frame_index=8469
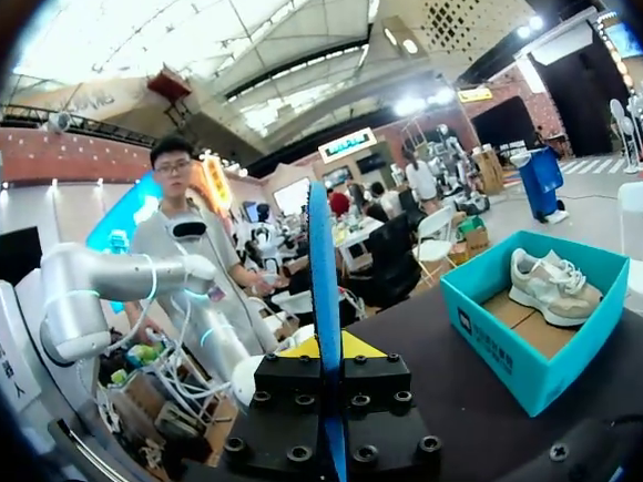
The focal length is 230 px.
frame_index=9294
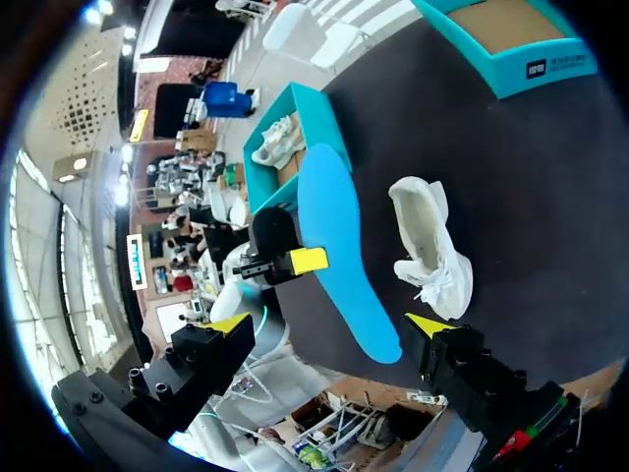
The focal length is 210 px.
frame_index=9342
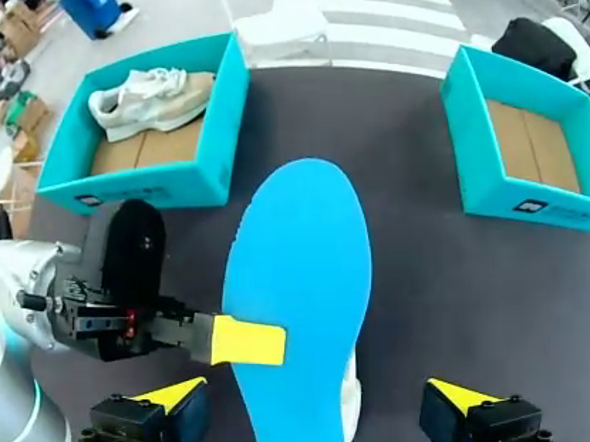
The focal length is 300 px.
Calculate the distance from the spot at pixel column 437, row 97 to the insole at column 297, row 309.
58 cm

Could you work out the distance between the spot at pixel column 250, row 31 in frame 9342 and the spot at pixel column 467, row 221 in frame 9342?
122 cm

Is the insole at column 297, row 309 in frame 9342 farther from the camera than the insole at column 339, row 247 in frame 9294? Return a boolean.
false

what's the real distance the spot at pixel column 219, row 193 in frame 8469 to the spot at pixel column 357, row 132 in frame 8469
427 cm

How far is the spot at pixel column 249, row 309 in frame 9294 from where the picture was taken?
38 cm

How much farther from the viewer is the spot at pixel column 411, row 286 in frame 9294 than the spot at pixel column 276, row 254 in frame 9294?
15 cm

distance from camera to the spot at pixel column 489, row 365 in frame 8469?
32 cm

